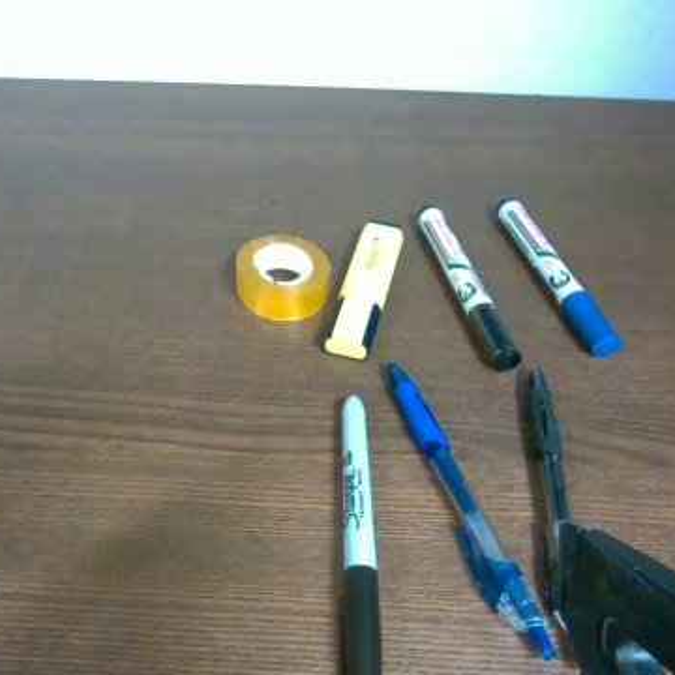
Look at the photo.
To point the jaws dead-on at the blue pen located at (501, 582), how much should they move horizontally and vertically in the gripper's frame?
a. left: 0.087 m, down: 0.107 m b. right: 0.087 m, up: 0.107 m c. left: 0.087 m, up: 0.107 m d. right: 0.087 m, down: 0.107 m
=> d. right: 0.087 m, down: 0.107 m
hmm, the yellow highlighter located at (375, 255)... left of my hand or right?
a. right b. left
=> a. right
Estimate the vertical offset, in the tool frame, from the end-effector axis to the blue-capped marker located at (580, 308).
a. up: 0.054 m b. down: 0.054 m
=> b. down: 0.054 m
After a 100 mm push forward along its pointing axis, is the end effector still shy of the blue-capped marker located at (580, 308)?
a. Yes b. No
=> a. Yes
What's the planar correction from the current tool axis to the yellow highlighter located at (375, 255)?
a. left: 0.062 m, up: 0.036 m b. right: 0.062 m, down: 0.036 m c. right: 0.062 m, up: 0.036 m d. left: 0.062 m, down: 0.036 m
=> b. right: 0.062 m, down: 0.036 m
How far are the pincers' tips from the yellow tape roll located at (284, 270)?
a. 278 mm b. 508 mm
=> a. 278 mm
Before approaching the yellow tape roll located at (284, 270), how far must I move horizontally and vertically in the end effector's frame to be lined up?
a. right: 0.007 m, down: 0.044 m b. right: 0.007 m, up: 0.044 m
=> a. right: 0.007 m, down: 0.044 m
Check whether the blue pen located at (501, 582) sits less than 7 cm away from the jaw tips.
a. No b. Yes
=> a. No
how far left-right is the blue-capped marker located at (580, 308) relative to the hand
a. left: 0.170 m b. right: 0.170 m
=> b. right: 0.170 m
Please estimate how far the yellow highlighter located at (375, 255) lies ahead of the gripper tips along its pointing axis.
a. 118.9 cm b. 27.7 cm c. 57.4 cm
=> b. 27.7 cm
